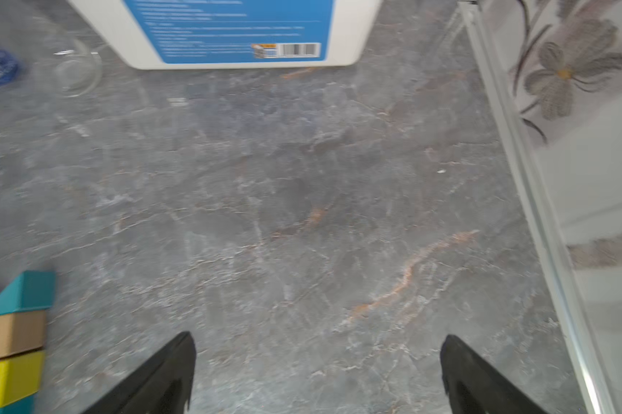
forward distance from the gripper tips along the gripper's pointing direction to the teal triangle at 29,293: 3.5 in
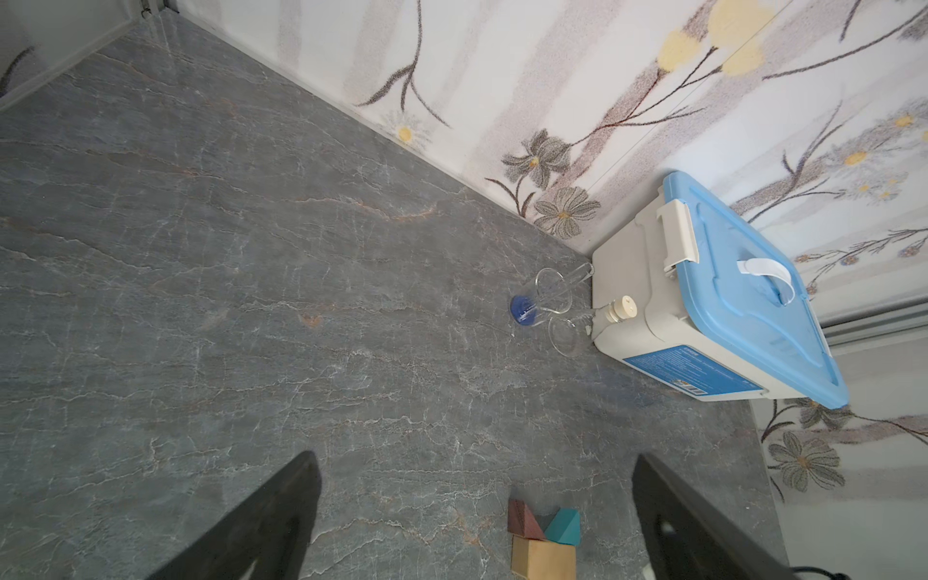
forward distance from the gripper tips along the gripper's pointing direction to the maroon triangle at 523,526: 4.8 in
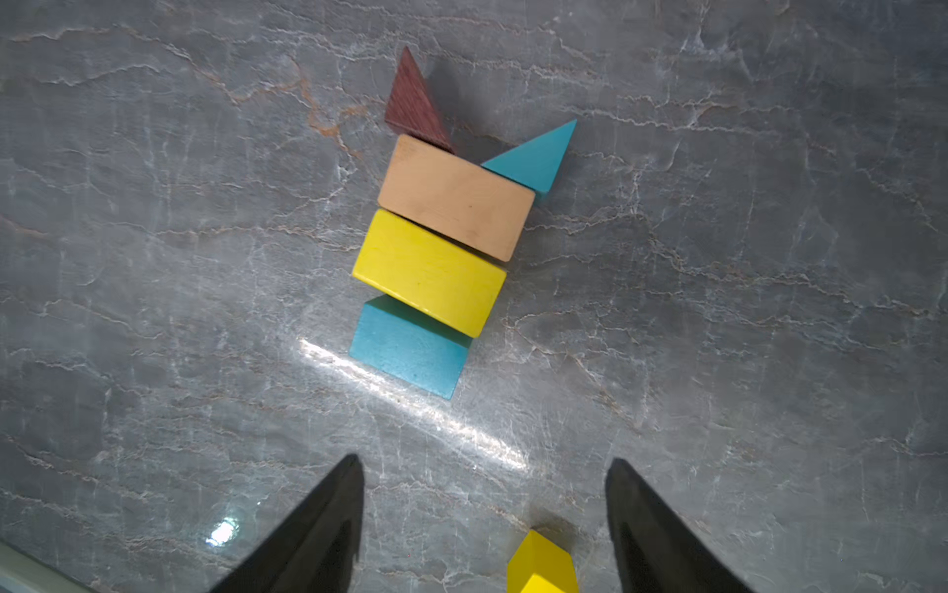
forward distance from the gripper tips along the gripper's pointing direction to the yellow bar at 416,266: 2.6 in
